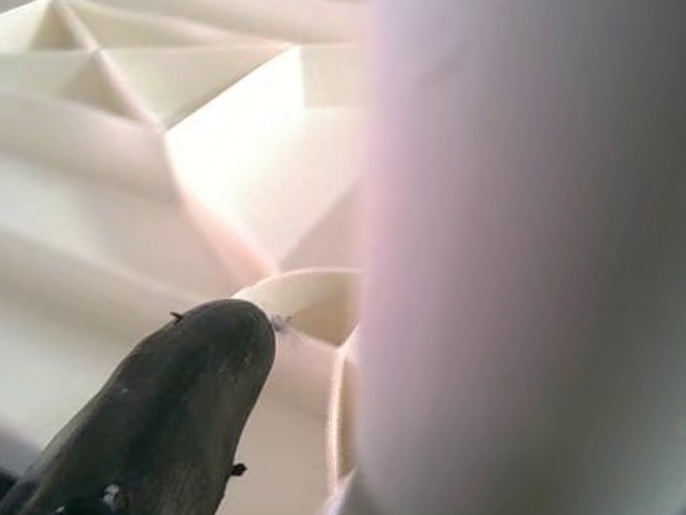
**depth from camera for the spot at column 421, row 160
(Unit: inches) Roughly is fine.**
roughly 2 in

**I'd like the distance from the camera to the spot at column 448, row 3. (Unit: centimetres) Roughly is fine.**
roughly 5 cm

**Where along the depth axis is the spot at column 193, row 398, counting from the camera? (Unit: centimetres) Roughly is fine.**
roughly 7 cm

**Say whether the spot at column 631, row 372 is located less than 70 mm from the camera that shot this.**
yes

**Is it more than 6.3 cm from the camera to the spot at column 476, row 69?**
no

